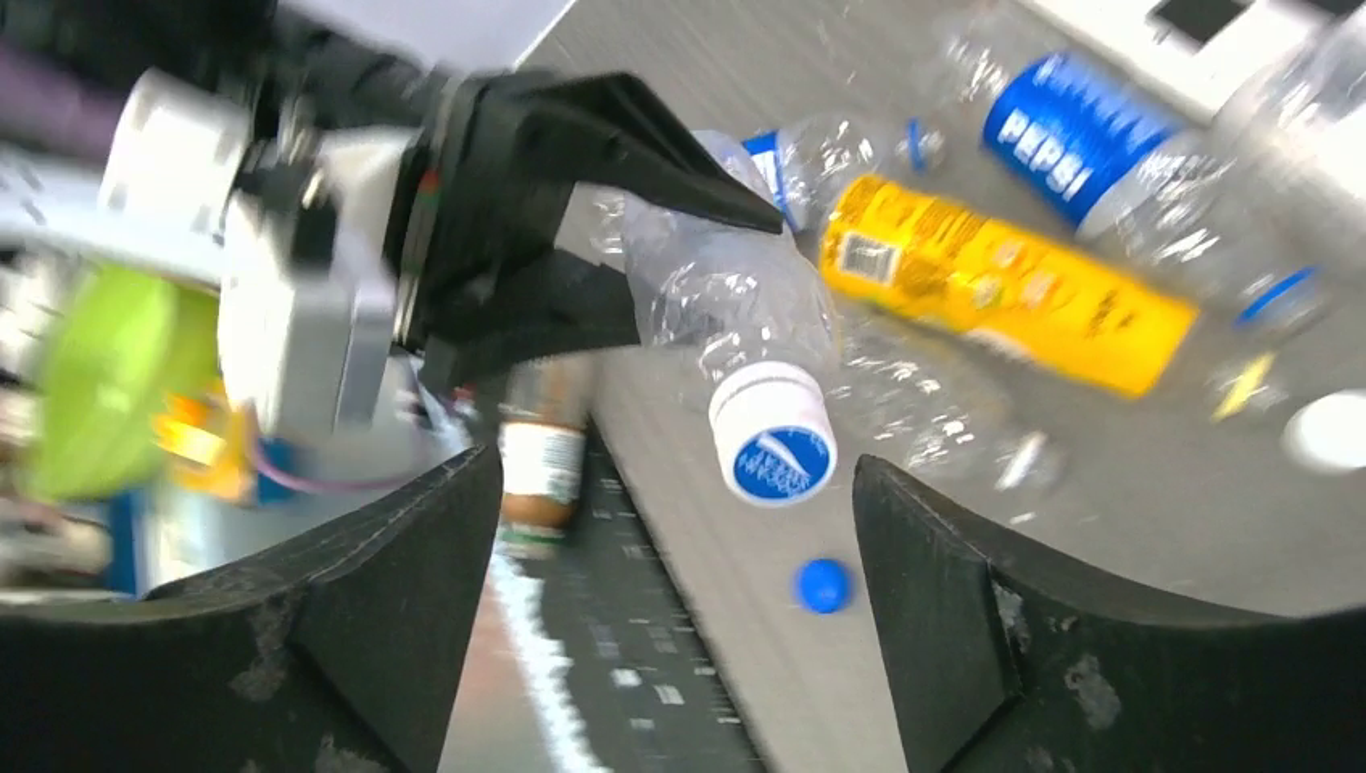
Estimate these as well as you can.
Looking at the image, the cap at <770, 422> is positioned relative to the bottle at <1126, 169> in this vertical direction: down.
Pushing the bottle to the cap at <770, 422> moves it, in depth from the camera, closer
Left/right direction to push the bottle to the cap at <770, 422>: left.
